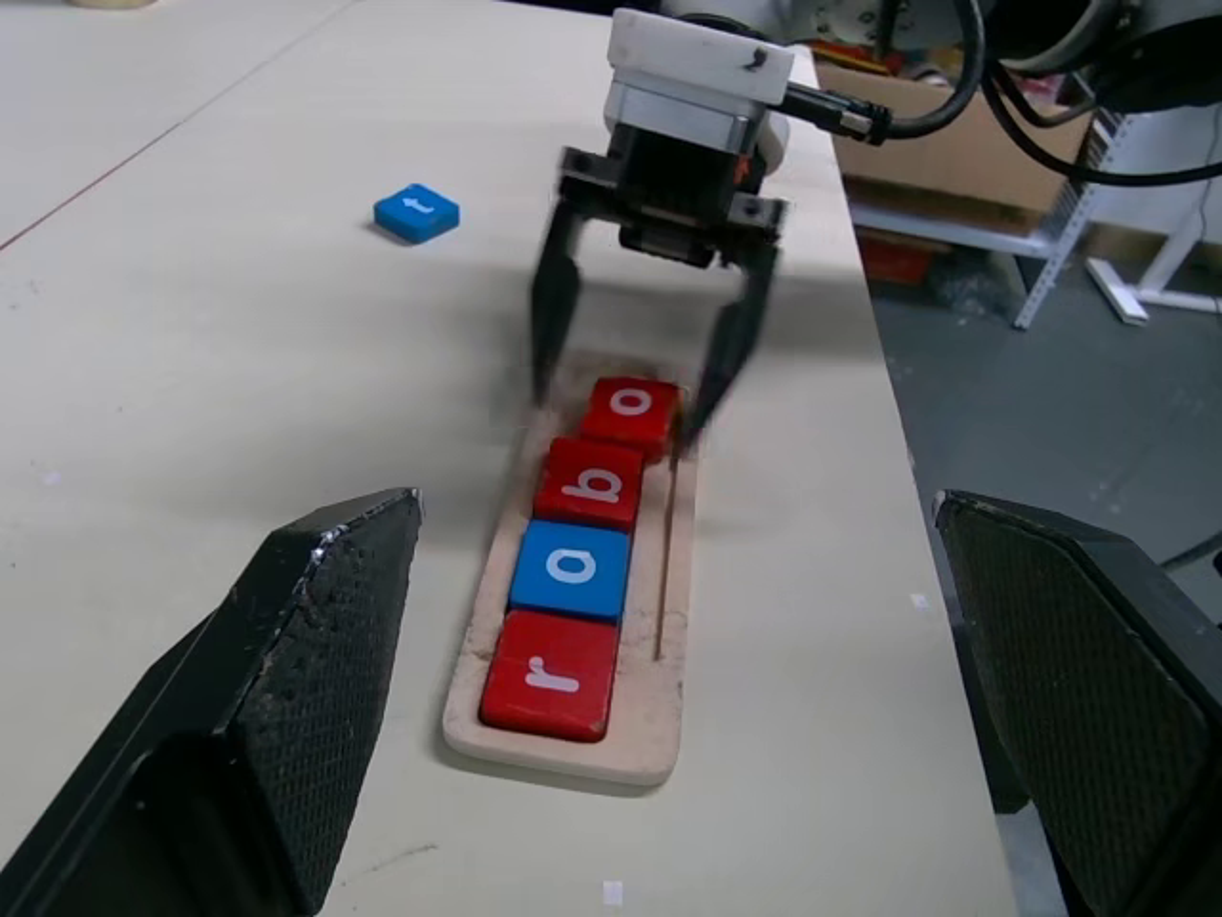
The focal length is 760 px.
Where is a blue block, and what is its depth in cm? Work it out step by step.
Location: (569, 572)
Opposite edges: (518, 561), (626, 578)
Size in the image = √((626 - 518)² + (578 - 561)²) = 109 px
Physical size ≈ 3.3 cm
Depth = focal length · physical size / size in the image = 760 · 3.3 / 109 = 23.0 cm
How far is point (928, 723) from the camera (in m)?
0.219
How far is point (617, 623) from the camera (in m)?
0.221
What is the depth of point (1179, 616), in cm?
6.7
